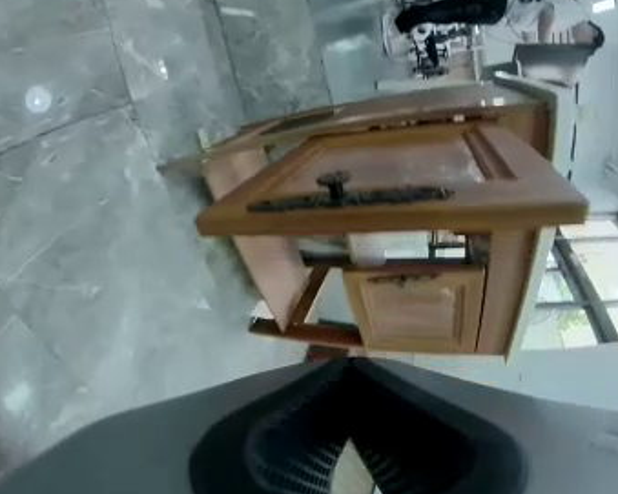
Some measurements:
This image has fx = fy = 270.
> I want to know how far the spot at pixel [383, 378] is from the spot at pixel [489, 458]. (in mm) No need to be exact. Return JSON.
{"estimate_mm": 45}
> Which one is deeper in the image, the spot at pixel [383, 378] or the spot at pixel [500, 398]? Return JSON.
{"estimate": "spot at pixel [383, 378]"}
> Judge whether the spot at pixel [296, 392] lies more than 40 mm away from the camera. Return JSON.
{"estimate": true}
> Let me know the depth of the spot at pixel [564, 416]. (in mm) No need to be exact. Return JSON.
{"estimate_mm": 46}
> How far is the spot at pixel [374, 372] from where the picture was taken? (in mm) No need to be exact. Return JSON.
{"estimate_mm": 93}
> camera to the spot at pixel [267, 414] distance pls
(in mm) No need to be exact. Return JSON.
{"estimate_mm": 67}
